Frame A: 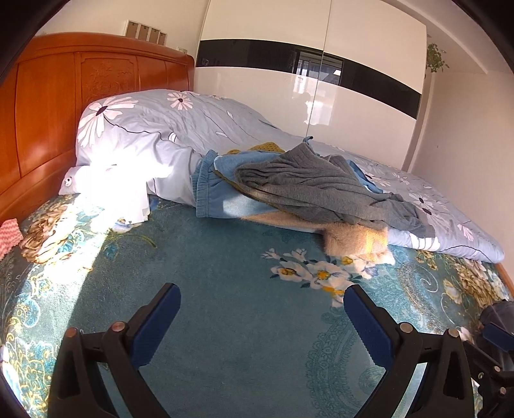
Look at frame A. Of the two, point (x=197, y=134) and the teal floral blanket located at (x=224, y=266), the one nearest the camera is the teal floral blanket located at (x=224, y=266).
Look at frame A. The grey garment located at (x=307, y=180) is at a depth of 36.9 centimetres.
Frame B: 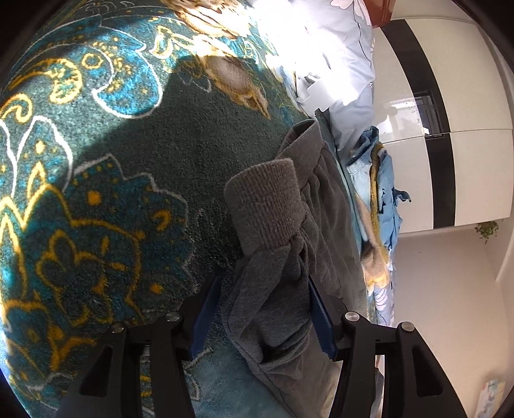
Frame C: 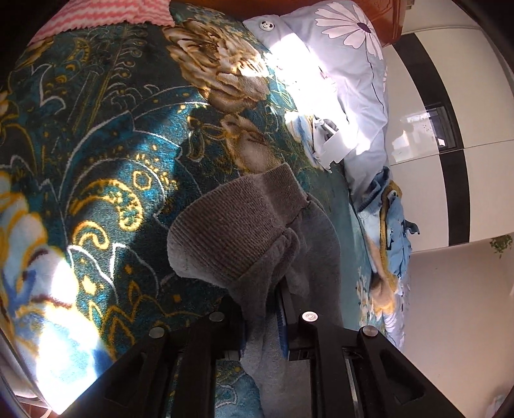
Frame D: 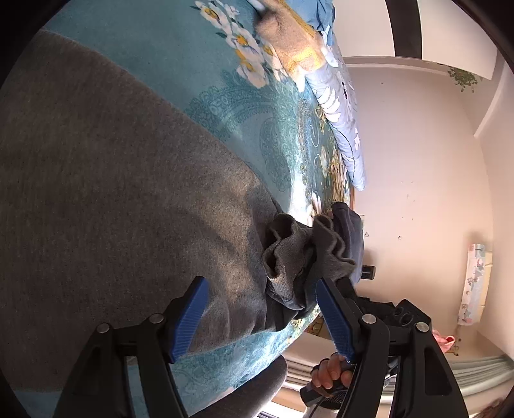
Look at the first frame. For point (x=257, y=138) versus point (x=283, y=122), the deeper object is point (x=283, y=122).
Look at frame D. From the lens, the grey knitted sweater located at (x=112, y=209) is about 8.8 centimetres away.
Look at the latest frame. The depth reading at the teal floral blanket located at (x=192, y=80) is 13.8 centimetres.
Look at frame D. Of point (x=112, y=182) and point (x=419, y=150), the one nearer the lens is point (x=112, y=182).
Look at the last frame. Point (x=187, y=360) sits 15.1 centimetres from the camera.
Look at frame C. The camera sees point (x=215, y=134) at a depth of 19.7 centimetres.
